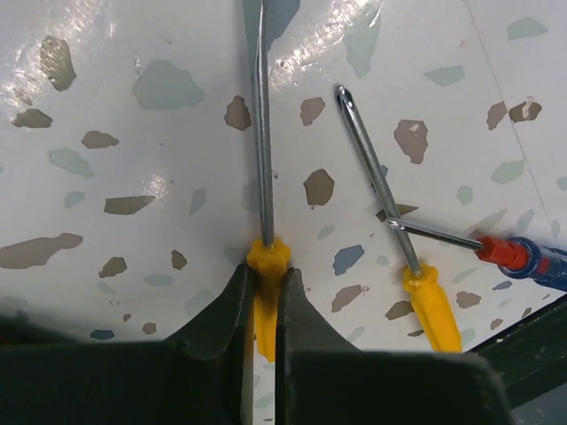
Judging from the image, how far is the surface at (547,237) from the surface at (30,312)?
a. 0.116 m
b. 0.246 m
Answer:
b.
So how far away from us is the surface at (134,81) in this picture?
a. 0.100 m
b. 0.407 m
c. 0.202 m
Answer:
a.
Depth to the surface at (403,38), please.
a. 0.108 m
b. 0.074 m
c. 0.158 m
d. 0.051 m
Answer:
a.
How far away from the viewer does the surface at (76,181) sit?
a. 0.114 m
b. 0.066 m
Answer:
a.
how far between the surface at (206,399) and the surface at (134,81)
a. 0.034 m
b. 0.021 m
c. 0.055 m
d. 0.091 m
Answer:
d.
